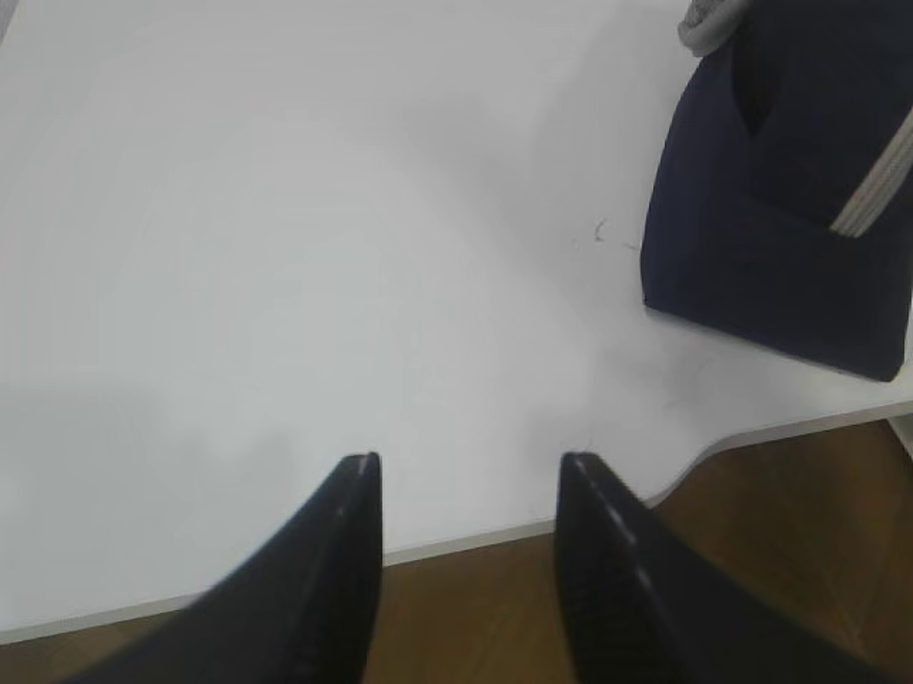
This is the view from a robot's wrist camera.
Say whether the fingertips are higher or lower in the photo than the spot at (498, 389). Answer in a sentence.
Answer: In the photo, the fingertips appear lower than the spot at (498, 389).
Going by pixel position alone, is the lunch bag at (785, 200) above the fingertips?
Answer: Yes.
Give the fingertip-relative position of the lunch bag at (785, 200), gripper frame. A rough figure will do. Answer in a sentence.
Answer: Move the gripper 14 cm right, 1 cm up and 21 cm forward.
